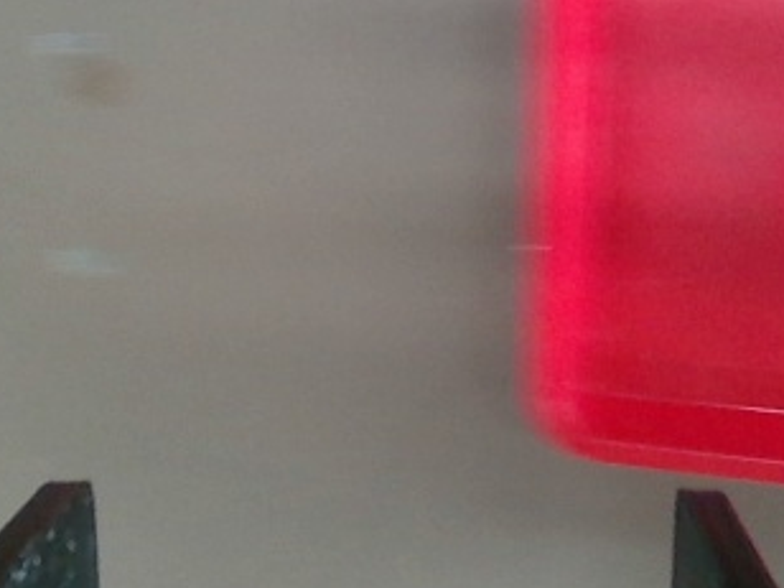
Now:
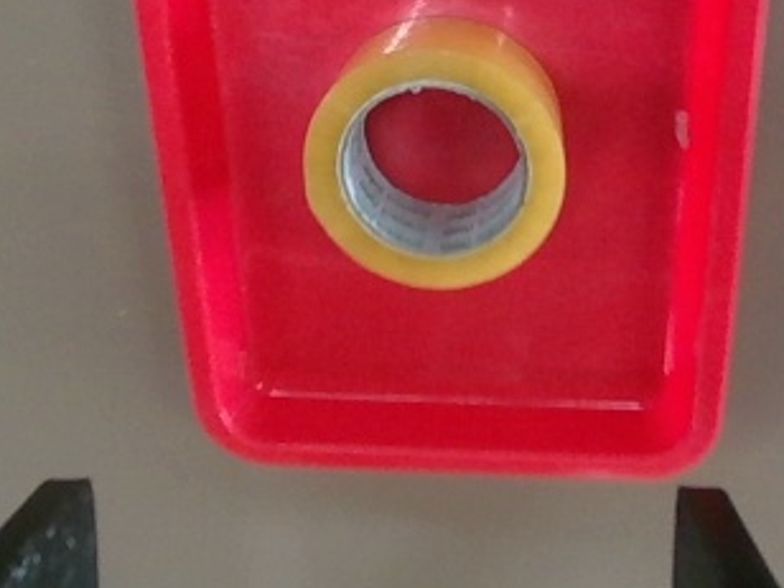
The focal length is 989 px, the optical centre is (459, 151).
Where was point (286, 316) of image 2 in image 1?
[629, 315]
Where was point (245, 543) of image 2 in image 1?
[547, 554]
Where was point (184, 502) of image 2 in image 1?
[492, 504]
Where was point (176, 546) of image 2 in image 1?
[476, 550]
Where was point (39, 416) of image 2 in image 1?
[362, 401]
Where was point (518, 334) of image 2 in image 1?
out of view
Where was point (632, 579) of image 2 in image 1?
out of view
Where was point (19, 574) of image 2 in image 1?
on the gripper
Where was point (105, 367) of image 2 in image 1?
[436, 356]
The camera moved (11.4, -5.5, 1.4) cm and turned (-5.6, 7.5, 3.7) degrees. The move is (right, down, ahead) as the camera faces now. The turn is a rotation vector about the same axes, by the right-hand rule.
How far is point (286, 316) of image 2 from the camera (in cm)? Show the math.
In image 1: (629, 315)
Lens distortion: small
Without the rotation = (629, 315) rotated by (5.6, -7.5, -3.7) degrees = (504, 208)
Shift in x = 504 - 286 = 218 px
Pixels from centre = 504 - 459 = 45 px
Depth = (focal length * move right - pixels from centre * move ahead) / shift = (989 * 11.4 - 45 * 1.4) / 218 = (11274.6 - 63) / 218 = 11211.6 / 218 = 51.4 cm
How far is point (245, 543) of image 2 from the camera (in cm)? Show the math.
In image 1: (547, 554)
Lens distortion: small
Without the rotation = (547, 554) rotated by (5.6, -7.5, -3.7) degrees = (438, 442)
Shift in x = 438 - 245 = 193 px
Pixels from centre = 438 - 459 = -21 px
Depth = (focal length * move right - pixels from centre * move ahead) / shift = (989 * 11.4 - (-21) * 1.4) / 193 = (11274.6 - (-29.4)) / 193 = 11304 / 193 = 58.6 cm
